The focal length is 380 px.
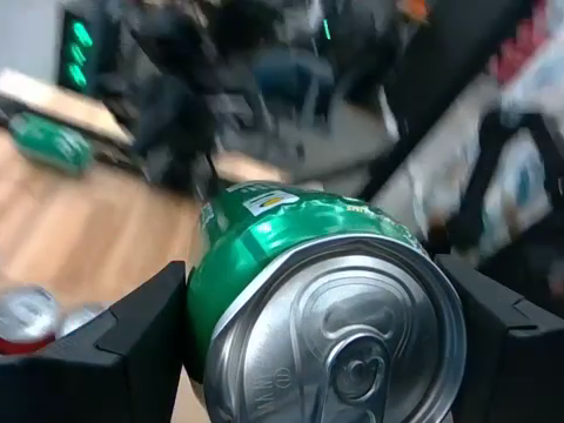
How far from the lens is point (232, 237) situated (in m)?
0.085

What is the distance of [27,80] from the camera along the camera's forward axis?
29.34 inches

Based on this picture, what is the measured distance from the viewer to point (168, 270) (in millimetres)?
94

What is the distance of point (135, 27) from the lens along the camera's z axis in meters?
0.360

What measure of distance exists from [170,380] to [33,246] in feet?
1.848

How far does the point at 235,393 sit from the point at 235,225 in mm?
36

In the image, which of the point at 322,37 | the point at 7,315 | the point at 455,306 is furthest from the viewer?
the point at 322,37

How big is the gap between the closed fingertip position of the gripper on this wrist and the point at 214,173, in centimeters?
68.3

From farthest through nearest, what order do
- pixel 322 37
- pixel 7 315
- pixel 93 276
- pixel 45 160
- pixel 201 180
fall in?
1. pixel 322 37
2. pixel 201 180
3. pixel 45 160
4. pixel 93 276
5. pixel 7 315

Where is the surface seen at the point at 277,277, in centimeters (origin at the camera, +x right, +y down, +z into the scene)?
(-0.1, 1.3, 7.4)

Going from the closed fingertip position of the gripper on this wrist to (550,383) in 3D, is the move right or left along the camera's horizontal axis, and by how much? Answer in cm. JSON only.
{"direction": "right", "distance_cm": 3.6}

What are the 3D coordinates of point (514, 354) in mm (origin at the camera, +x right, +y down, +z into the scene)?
(37, 23, 63)

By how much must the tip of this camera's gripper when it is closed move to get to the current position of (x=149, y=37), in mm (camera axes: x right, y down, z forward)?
(-126, -183, 237)

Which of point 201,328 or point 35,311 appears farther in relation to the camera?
point 35,311

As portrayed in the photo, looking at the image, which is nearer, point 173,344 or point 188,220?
point 173,344

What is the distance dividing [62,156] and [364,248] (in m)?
0.674

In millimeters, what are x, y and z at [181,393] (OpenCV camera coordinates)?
(-121, 218, 446)

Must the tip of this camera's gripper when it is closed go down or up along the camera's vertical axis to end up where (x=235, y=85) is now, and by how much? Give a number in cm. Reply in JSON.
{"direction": "up", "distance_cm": 13.7}

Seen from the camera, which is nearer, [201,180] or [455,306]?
[455,306]

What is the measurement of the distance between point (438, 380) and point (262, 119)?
0.313 metres

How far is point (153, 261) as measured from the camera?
1.996ft

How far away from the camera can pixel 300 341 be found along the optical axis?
76 mm

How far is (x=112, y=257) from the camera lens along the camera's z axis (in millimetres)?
579

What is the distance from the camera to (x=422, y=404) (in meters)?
0.082

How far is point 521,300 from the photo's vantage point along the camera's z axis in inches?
3.04

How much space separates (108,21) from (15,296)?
172.2 centimetres

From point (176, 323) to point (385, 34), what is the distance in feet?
7.136
